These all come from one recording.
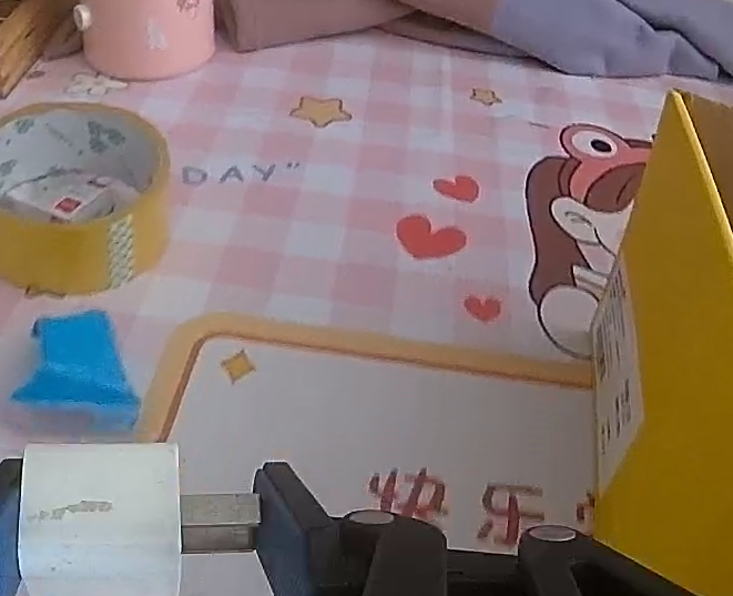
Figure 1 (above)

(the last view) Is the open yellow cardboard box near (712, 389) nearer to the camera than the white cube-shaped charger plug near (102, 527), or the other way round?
The white cube-shaped charger plug.
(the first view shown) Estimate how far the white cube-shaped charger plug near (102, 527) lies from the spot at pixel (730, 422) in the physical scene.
14.4 cm.
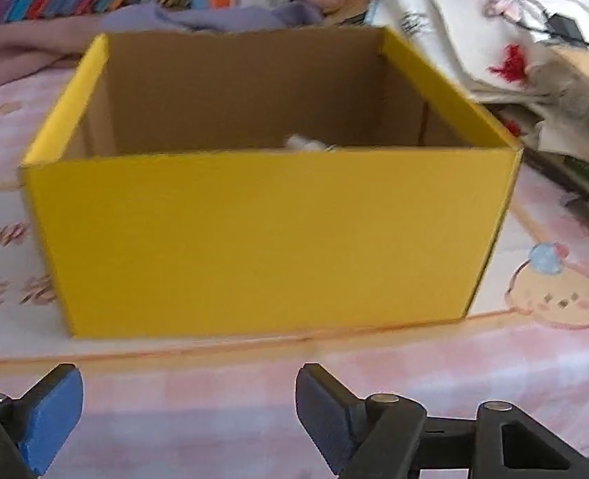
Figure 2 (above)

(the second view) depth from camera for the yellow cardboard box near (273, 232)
23.7 cm.
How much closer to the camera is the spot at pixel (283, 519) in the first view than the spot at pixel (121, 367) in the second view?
14.9 cm.
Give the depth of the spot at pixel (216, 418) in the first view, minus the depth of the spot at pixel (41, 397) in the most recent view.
19.8 cm.
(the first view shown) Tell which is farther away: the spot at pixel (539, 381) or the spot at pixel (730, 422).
The spot at pixel (539, 381).
